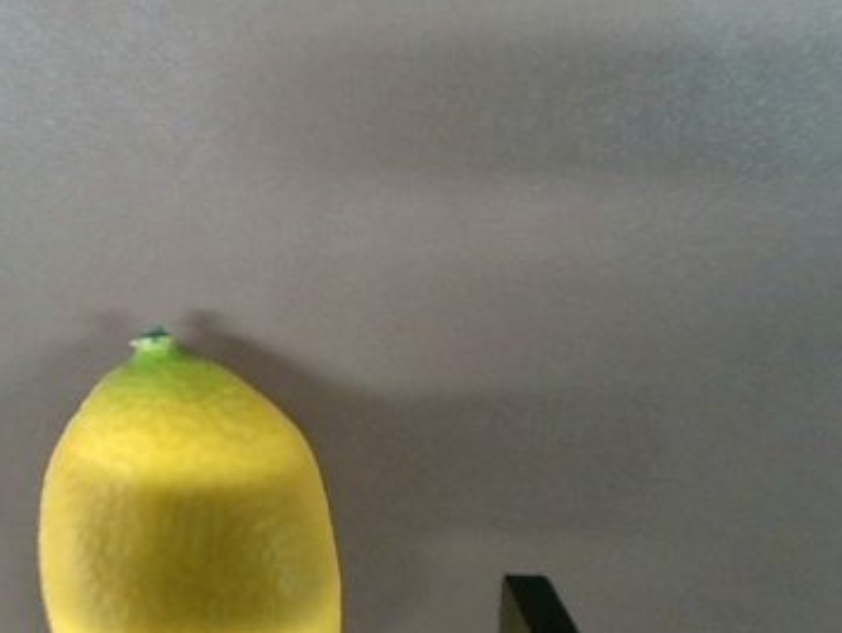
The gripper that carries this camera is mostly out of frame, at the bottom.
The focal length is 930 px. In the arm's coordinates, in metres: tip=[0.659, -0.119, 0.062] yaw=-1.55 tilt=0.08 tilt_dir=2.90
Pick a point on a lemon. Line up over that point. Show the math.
Lemon: pixel (189, 558)
Where the gripper would land: (235, 586)
Offset right in the picture ~ -0.009 m
Offset up in the picture ~ 0.005 m
Picture right, in the arm's axes = (cos(yaw), sin(yaw)) = (cos(-1.55), sin(-1.55)) = (0.021, -1.000)
Picture up, in the arm's axes = (-sin(yaw), cos(yaw)) = (1.000, 0.021)
Move = offset right * picture right + offset up * picture up = -0.009 * (0.021, -1.000) + 0.005 * (1.000, 0.021) = (0.005, 0.009) m
Goal = tip + move = (0.659, -0.119) + (0.005, 0.009) = (0.664, -0.110) m
Length of the move = sqrt(0.005**2 + 0.009**2) = 0.010 m
Lined up to begin with (within 0.02 m)? 0.010 < 0.02, so yes
